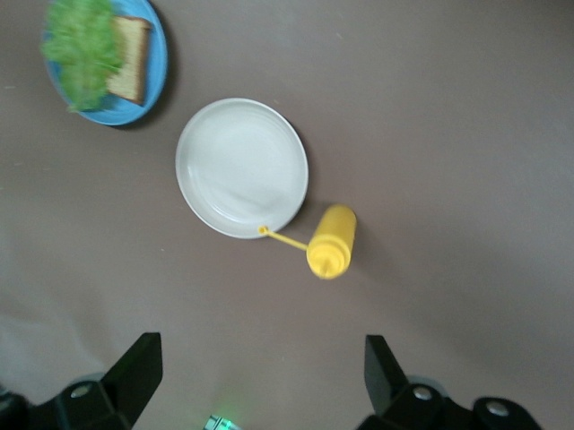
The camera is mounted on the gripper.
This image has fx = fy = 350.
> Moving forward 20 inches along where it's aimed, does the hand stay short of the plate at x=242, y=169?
no
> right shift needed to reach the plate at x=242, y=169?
no
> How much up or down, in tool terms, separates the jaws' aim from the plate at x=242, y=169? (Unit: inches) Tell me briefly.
Looks like 3.4 inches up.
